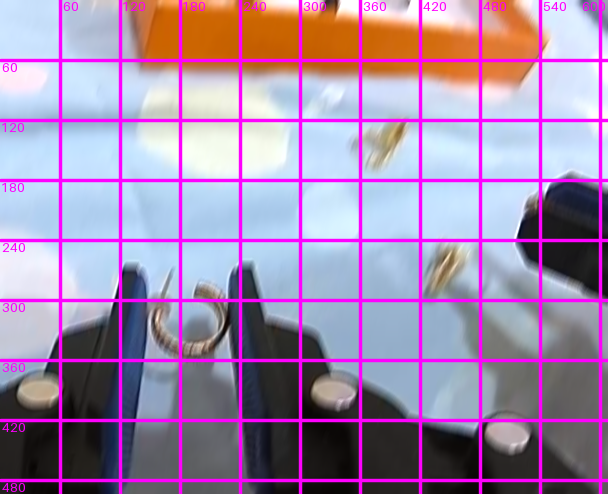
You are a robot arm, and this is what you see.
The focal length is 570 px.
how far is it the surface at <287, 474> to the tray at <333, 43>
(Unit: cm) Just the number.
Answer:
18.0
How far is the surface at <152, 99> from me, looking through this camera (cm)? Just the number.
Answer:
19.0
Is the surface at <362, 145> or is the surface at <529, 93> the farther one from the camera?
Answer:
surface at <529, 93>
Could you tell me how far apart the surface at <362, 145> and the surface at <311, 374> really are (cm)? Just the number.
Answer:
13.8
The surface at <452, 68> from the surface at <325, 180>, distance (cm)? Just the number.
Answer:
10.2
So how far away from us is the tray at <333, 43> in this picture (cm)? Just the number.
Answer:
21.6
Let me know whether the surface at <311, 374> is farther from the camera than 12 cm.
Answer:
no
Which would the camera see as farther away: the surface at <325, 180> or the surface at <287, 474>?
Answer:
surface at <325, 180>
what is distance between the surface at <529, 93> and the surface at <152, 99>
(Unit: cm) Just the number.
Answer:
20.8
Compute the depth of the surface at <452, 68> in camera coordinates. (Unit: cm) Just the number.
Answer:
25.7
